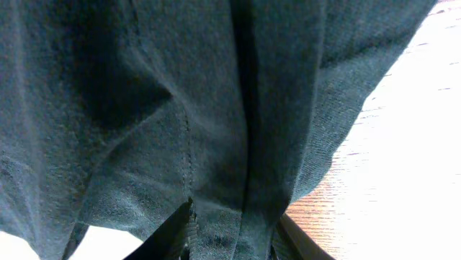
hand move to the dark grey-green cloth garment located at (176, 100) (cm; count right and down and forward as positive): -1.4, -5.2, -1.1
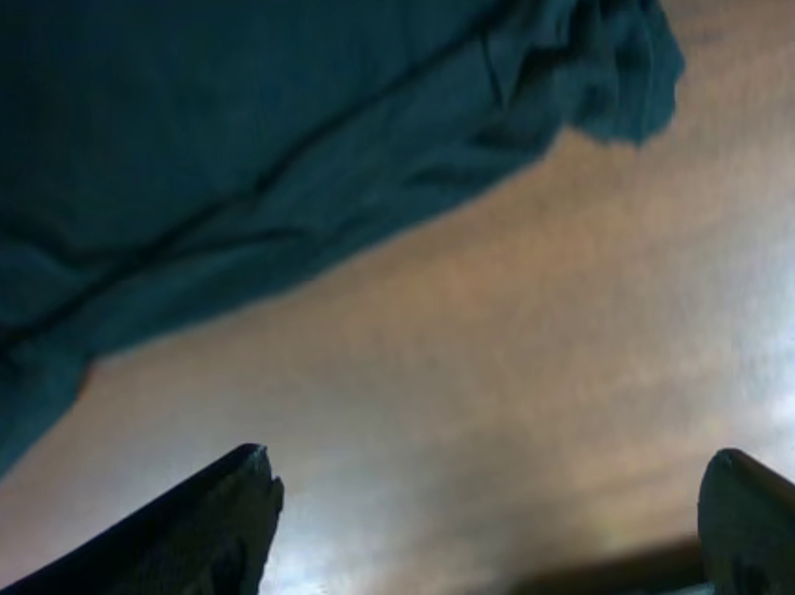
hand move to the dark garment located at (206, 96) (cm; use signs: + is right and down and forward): -18.7, -0.2, 33.2
